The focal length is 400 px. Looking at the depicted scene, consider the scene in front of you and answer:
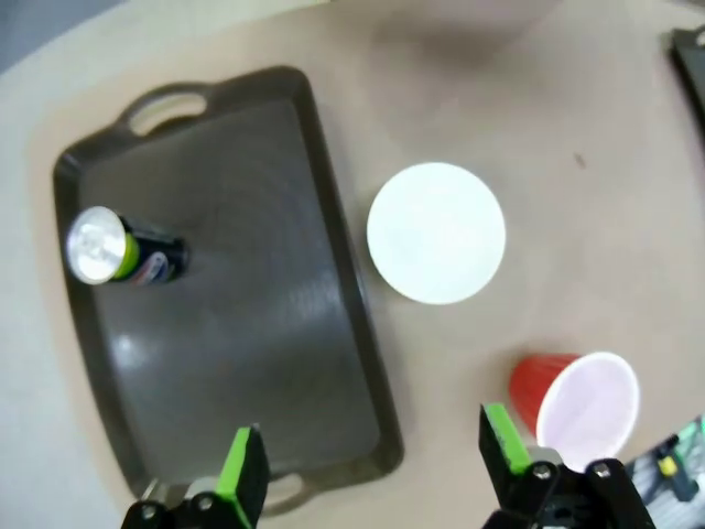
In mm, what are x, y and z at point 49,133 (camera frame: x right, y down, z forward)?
(-319, -151, 330)

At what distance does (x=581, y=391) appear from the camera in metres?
0.270

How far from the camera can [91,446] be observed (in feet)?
1.119

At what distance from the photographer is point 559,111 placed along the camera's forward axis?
0.396 metres

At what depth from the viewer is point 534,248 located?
390mm

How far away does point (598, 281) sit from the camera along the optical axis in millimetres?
399

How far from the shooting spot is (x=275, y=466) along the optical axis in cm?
35.6

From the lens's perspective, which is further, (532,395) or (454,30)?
(454,30)

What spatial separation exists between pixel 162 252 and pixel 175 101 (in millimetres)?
155

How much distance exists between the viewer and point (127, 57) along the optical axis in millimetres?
340

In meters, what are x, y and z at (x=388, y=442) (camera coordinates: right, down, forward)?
(0.043, 0.163, 0.361)

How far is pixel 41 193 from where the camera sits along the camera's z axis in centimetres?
33.4

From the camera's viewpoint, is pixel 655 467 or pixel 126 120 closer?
pixel 126 120

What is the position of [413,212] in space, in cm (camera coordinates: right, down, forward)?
(5.6, -4.9, 31.6)

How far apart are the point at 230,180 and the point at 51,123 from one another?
228 millimetres

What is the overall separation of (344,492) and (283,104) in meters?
0.387

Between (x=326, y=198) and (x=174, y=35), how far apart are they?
0.813 feet

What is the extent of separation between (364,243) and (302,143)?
11.0 centimetres

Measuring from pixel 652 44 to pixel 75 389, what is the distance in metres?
0.889

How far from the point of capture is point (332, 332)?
36.3 cm

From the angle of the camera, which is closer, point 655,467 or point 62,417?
point 62,417
